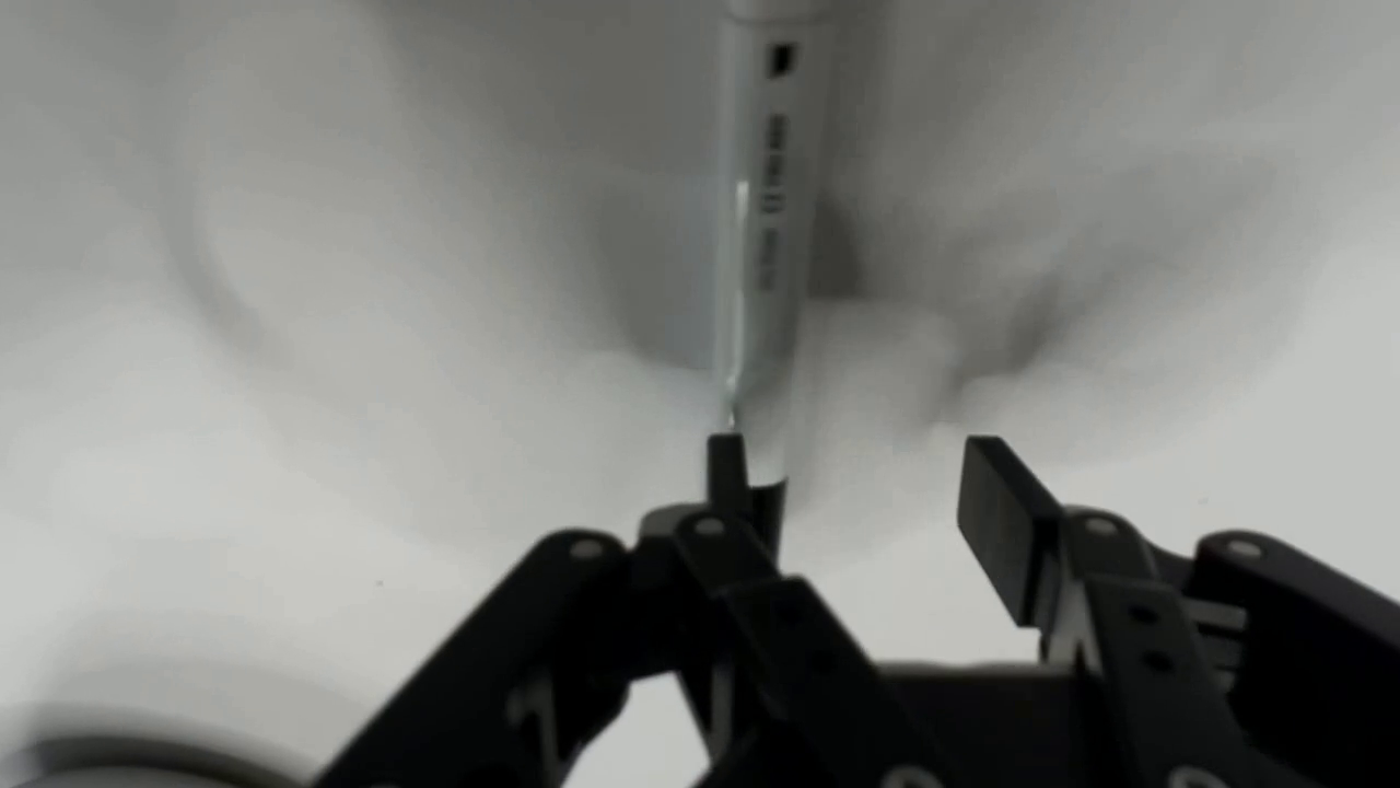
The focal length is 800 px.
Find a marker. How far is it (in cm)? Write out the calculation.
Location: (774, 187)
Edge pixels: (718, 240), (810, 243)
Size in pixels = √((810 - 718)² + (243 - 240)²) = 92 px
Physical size ≈ 1.8 cm
Distance = focal length · physical size / size in pixels = 800 · 1.8 / 92 = 15.7 cm
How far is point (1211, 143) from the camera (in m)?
0.14
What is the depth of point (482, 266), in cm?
16.6
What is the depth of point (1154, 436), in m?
0.19
